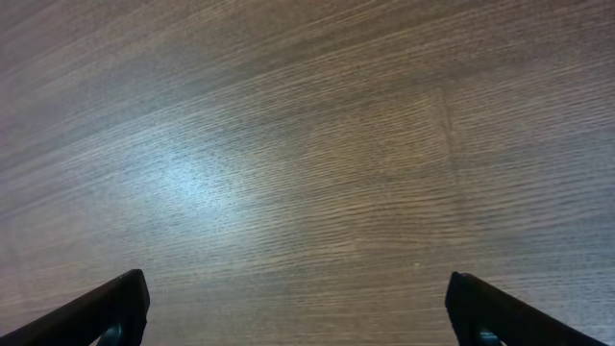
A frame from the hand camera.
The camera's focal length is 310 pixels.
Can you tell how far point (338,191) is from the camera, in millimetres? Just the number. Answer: 227
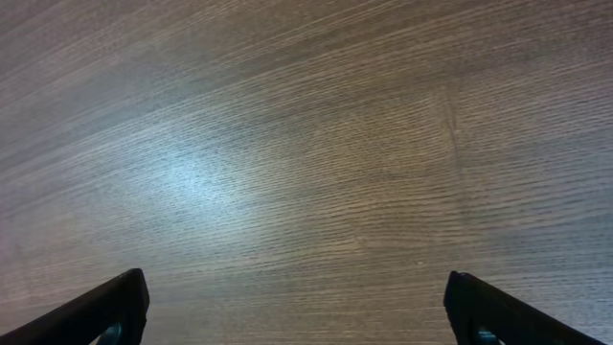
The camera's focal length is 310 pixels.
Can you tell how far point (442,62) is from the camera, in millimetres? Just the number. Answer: 203
